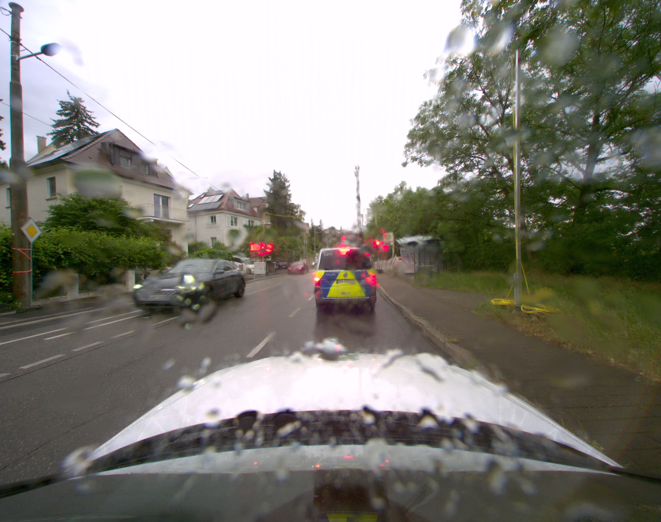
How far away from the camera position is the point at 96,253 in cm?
1025

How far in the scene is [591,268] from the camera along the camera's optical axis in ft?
34.7

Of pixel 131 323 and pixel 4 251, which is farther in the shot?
pixel 4 251

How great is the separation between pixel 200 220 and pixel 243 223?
575cm

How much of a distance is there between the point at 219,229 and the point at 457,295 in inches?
1301

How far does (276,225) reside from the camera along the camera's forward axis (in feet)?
152

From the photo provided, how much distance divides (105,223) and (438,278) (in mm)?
18293

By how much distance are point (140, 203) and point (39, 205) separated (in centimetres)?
582

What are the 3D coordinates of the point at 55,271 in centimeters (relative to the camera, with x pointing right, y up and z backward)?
(-1031, -45, -910)

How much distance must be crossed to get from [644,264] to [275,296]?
48.5 ft

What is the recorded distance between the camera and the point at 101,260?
1052 centimetres

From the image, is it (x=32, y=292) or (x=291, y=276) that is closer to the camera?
(x=32, y=292)

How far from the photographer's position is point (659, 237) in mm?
7986

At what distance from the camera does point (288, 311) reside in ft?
24.9

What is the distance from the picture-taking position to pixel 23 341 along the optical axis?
482cm

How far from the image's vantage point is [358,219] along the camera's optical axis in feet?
191

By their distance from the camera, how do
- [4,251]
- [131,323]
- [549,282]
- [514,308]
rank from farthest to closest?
1. [549,282]
2. [4,251]
3. [131,323]
4. [514,308]

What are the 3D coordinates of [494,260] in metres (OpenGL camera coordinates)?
(9.58, -0.08, -14.83)

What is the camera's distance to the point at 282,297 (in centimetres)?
1042

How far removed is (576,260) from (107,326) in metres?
17.6

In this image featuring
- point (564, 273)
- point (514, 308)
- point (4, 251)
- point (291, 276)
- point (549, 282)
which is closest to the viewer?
point (514, 308)

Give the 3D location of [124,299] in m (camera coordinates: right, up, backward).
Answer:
(-8.30, -1.55, -9.73)

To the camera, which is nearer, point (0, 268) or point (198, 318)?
point (198, 318)
